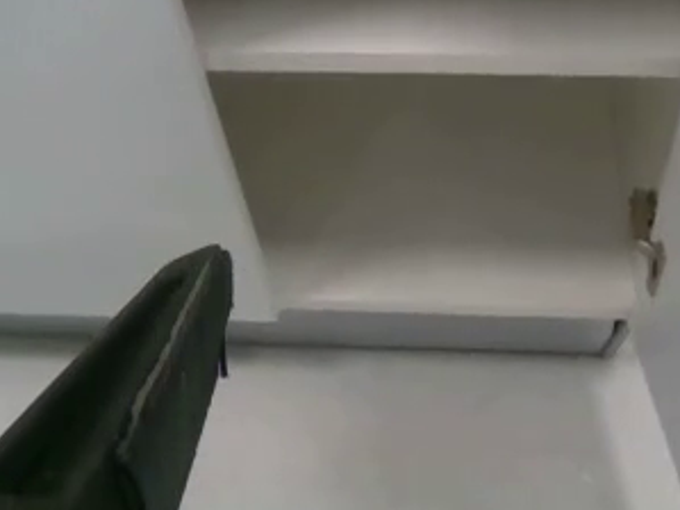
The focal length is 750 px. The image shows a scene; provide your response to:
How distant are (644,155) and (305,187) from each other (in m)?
0.38

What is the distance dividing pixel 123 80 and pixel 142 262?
22.7 cm

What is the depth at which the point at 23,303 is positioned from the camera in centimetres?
89.2

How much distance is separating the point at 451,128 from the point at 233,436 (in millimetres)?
433

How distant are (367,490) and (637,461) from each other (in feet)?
0.91

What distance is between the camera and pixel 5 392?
0.90 m

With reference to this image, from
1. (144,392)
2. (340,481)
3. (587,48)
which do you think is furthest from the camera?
(340,481)

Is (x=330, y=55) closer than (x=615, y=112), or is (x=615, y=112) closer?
(x=330, y=55)

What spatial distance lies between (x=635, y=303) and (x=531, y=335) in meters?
0.14

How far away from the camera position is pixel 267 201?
0.86m

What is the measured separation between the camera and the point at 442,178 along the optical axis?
2.782ft

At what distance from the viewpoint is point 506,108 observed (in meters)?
0.91

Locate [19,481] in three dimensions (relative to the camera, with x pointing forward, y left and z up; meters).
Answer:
(0.083, 0.033, -0.024)

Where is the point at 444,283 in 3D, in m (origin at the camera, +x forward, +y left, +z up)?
(0.762, -0.109, -0.029)

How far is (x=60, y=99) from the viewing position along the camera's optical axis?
2.125ft

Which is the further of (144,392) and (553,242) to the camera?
(553,242)

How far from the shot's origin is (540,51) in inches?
21.22

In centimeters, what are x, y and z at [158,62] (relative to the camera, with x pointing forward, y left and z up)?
(60.2, 13.5, 14.6)

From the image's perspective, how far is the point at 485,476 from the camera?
0.73 metres

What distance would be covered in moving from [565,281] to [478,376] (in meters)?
0.15

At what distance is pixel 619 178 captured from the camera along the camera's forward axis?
80.5 cm

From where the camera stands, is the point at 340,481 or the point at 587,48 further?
the point at 340,481

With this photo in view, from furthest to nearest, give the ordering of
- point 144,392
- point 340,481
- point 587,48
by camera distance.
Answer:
point 340,481 → point 587,48 → point 144,392
